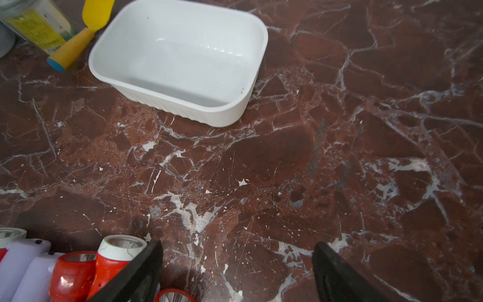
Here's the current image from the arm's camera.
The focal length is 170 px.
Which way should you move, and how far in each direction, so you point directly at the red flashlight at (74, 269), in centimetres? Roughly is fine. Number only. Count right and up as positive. (-17, -10)
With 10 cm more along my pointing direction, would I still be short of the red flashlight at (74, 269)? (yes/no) no
